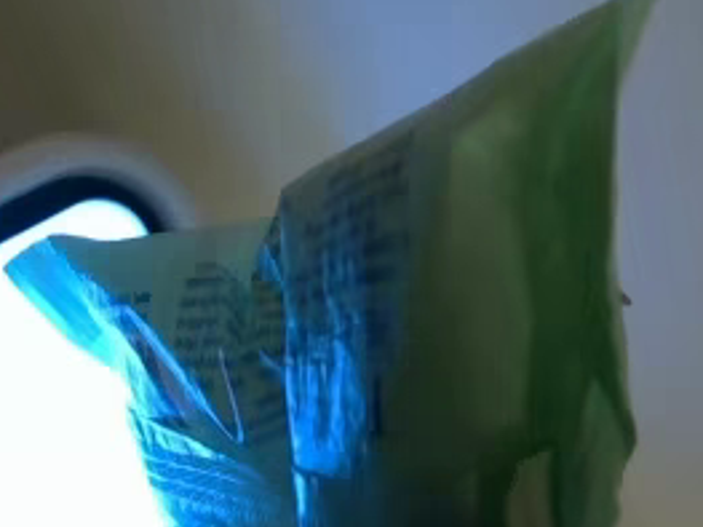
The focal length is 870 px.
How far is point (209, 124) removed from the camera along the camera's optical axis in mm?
202

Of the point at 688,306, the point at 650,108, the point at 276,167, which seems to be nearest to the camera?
the point at 650,108

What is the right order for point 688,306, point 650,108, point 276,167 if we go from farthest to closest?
point 276,167 → point 688,306 → point 650,108

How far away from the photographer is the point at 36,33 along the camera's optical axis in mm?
206

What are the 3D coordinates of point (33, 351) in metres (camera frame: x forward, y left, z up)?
(0.161, 0.056, -0.016)

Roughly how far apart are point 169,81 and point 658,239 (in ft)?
0.37

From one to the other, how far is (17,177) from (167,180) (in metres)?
0.03

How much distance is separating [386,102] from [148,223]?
0.176ft

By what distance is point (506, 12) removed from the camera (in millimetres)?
159

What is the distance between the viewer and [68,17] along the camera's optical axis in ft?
0.66

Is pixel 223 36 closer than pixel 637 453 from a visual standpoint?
Yes

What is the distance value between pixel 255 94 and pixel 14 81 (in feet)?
0.21

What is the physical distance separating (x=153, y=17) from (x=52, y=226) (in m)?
0.06

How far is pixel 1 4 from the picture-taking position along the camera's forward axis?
204 mm

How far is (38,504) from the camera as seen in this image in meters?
0.16

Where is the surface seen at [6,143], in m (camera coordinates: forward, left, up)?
(0.230, 0.087, 0.031)

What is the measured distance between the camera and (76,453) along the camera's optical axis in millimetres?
164

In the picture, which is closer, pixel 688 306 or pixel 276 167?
pixel 688 306

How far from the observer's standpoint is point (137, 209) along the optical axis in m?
0.17

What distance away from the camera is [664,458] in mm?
210

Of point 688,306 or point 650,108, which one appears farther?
point 688,306

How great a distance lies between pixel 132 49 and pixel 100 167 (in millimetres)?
41

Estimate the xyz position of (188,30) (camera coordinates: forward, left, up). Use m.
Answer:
(0.189, 0.034, 0.050)
